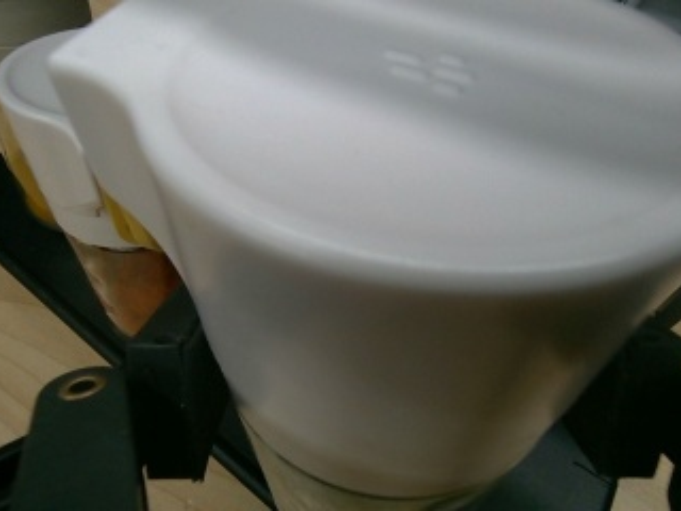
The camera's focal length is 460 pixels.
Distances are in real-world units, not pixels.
Operator: Measure point x=186, y=399 to point x=184, y=373, straight line. Tell me briefly.
Robot: Close to 0.4 centimetres.
Operator: Give me the range from the camera to point x=186, y=399. Tell me briefly.
Robot: 7.0 centimetres or so.
Operator: what is distance between point x=62, y=356 and point x=11, y=324
Answer in a sentence.
Robot: That's roughly 3.6 centimetres.
Operator: Give me the depth of point x=62, y=356. Tell me briefly.
Robot: About 22.8 centimetres.
Operator: point x=86, y=475 vs point x=11, y=324, which is further away
Answer in a sentence.
Robot: That would be point x=11, y=324.
Operator: Which is the far one, point x=24, y=86 or point x=184, y=373? Answer in a sentence.
Robot: Point x=24, y=86 is further.
Operator: If I drew a straight line from point x=24, y=86 to point x=86, y=475, how long would it be? Answer in a sentence.
Robot: It comes to 12.0 centimetres.
